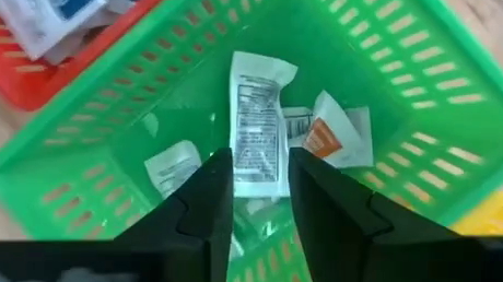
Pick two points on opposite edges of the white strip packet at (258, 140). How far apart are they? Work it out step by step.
Physical span ≈ 6.2 cm
Edge pixels: (255, 198), (264, 56)
Span in the image = √((264 - 255)² + (198 - 56)²) = 142 px
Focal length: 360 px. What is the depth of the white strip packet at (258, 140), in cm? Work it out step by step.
Depth = focal length · physical span / span in the image = 360 · 6.2 / 142 = 15.7 cm
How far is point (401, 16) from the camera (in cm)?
12.5
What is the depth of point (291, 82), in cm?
16.8
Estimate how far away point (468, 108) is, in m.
0.128
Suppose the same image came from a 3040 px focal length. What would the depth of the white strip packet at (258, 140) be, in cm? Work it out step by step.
Depth = focal length · physical span / span in the image = 3040 · 6.2 / 142 = 132.7 cm
